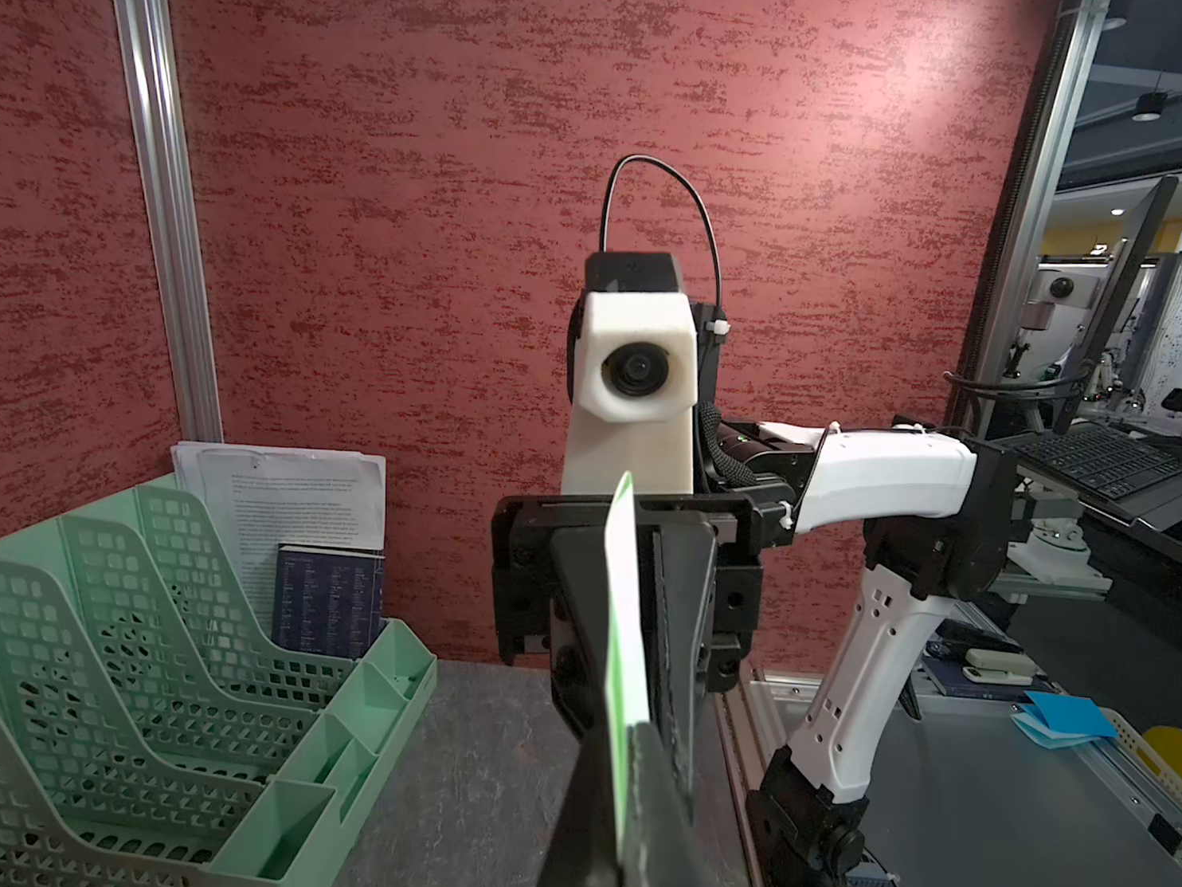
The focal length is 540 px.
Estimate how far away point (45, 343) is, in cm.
52.3
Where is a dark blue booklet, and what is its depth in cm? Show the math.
Pixel: (326, 578)
Opposite edges: (324, 654), (332, 547)
Apparent size = √((332 - 324)² + (654 - 547)²) = 107 px
Physical size ≈ 12.9 cm
Depth = focal length · physical size / apparent size = 540 · 12.9 / 107 = 65.1 cm
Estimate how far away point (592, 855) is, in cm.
6.6
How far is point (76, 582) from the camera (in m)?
0.556
